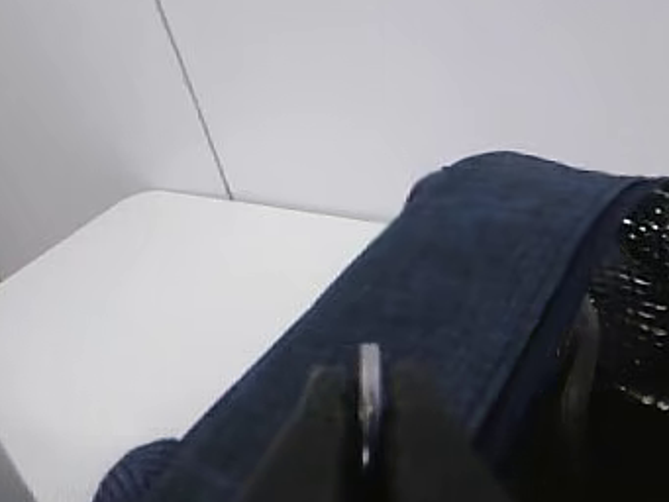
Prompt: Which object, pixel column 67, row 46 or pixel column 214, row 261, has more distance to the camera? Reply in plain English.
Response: Checking pixel column 67, row 46 against pixel column 214, row 261, the farther from the camera turns out to be pixel column 67, row 46.

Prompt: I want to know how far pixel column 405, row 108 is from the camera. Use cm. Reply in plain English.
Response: The depth of pixel column 405, row 108 is 58.0 centimetres.

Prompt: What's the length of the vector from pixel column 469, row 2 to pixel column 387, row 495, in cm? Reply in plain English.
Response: A straight line from pixel column 469, row 2 to pixel column 387, row 495 would be 45.0 centimetres long.

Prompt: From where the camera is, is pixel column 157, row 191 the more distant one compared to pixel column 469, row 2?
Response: yep

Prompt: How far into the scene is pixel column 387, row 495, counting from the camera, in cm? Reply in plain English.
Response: The image puts pixel column 387, row 495 at a depth of 9.1 centimetres.

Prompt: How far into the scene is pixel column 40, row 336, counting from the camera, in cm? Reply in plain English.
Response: In this image, the depth of pixel column 40, row 336 is roughly 65.4 centimetres.

